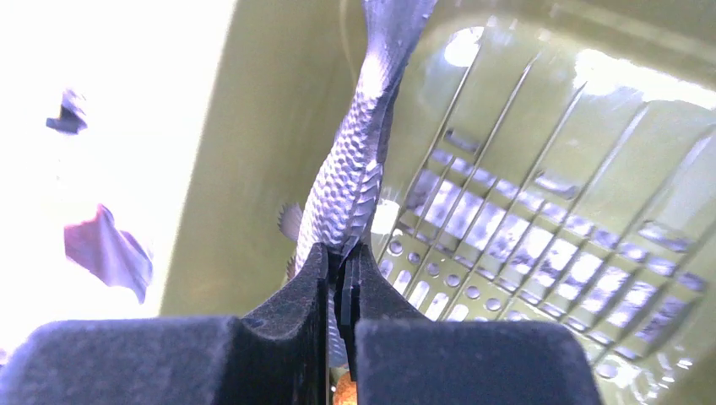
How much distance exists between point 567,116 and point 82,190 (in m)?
0.54

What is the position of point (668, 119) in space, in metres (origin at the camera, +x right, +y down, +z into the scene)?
(0.167, -0.047, 0.196)

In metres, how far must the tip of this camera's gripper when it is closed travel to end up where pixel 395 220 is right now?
0.13

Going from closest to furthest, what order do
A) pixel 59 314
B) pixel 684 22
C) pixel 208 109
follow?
pixel 208 109
pixel 684 22
pixel 59 314

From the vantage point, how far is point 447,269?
10.43 inches

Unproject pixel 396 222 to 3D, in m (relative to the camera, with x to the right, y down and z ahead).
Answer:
(0.026, 0.013, 0.272)

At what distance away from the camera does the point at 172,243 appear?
0.16 m

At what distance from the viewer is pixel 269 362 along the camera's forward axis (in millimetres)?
45

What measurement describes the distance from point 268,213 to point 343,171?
101mm

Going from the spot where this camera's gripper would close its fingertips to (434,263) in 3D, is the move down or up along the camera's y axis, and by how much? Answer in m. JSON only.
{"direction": "down", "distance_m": 0.025}

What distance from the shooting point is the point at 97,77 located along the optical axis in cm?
40.6

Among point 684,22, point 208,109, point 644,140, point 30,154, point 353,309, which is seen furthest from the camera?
point 30,154

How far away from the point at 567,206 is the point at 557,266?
1.58 inches

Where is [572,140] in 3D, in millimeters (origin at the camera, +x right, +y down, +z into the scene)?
(127, -39, 218)

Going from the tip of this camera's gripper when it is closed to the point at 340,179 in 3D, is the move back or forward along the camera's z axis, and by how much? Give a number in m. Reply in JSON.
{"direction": "back", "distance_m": 0.024}

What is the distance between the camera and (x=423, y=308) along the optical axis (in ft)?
0.91

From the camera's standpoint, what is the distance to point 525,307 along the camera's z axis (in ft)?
0.81

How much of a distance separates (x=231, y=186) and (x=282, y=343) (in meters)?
0.14

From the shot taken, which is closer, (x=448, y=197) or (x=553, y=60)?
(x=553, y=60)

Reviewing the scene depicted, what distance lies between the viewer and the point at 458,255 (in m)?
0.26

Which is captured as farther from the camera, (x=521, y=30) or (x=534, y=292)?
(x=534, y=292)

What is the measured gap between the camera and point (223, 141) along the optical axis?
0.515ft

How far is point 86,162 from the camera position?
44.5cm

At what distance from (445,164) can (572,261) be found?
0.335ft

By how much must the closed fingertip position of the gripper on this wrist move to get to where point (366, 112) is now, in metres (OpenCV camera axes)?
(0.009, -0.048, -0.033)

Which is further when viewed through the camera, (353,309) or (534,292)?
(534,292)

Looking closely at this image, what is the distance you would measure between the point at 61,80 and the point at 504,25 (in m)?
0.49
